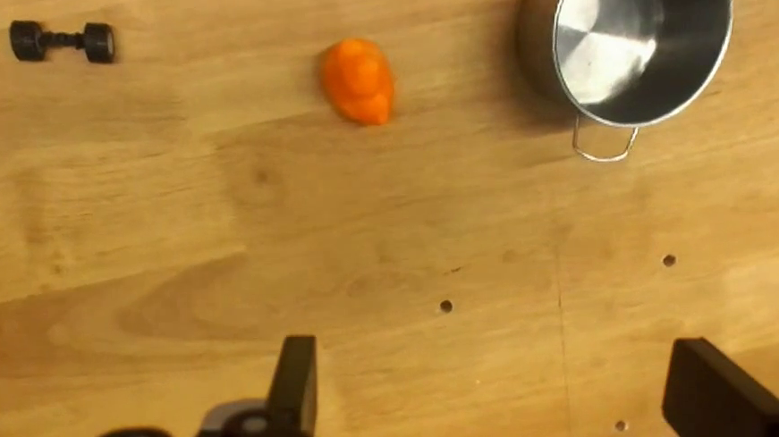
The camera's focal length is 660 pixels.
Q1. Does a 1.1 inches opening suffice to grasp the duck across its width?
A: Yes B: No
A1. B

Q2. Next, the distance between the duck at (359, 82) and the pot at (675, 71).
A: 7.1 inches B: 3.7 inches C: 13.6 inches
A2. A

